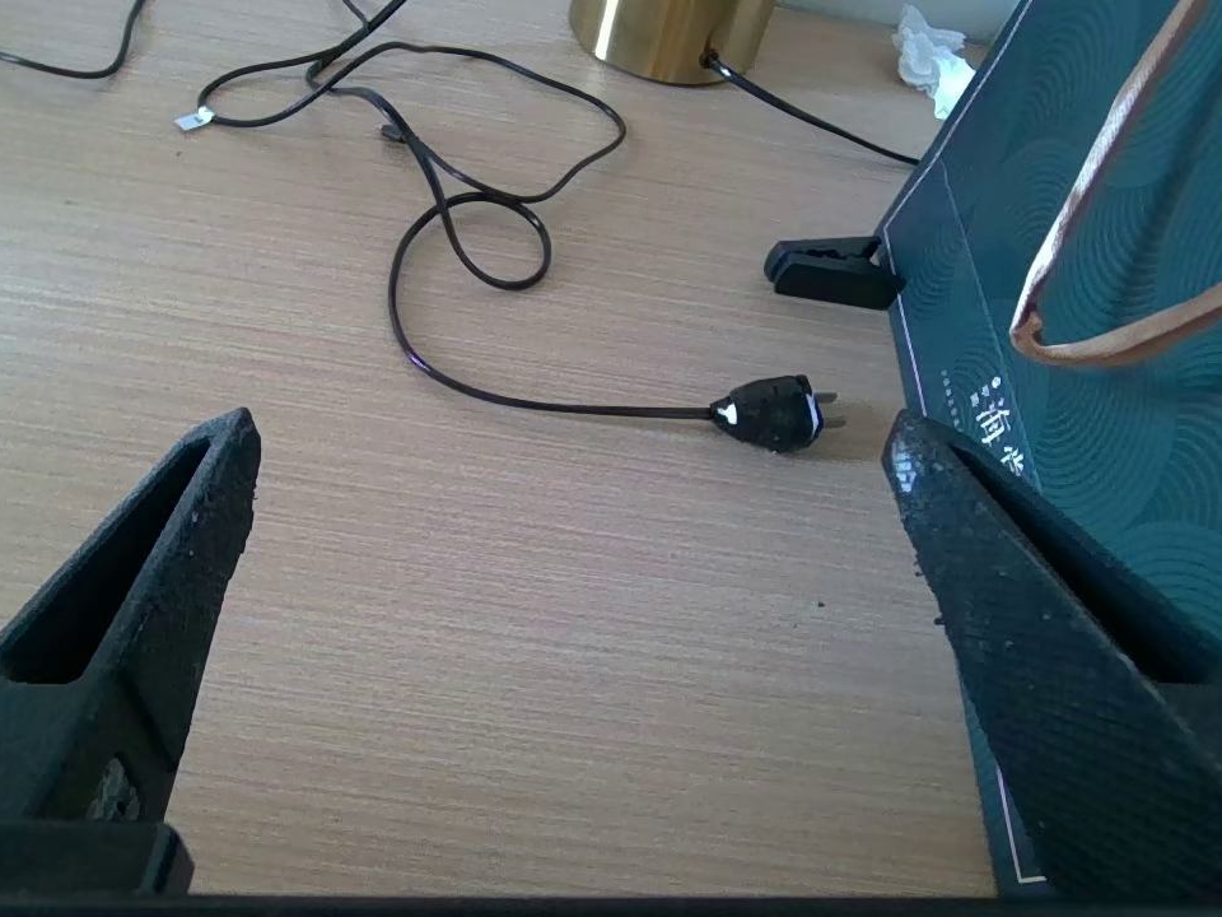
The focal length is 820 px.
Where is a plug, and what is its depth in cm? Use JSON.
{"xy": [768, 415], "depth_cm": 36.6}
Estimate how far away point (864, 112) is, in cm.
52.2
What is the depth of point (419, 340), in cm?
37.9
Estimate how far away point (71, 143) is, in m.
0.418
